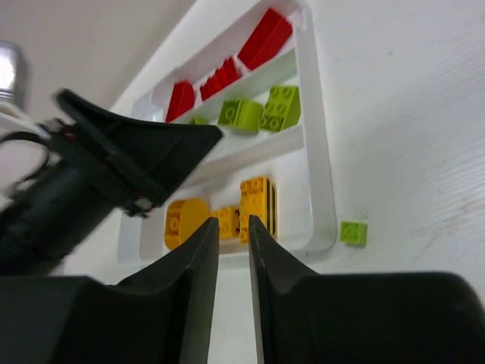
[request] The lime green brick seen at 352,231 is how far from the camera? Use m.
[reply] Approximately 0.223 m
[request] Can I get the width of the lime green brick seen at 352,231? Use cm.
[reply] Approximately 1.8 cm
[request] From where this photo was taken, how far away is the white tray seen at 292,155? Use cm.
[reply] Approximately 28.9 cm
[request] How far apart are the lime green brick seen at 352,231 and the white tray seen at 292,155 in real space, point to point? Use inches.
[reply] Approximately 3.8 in
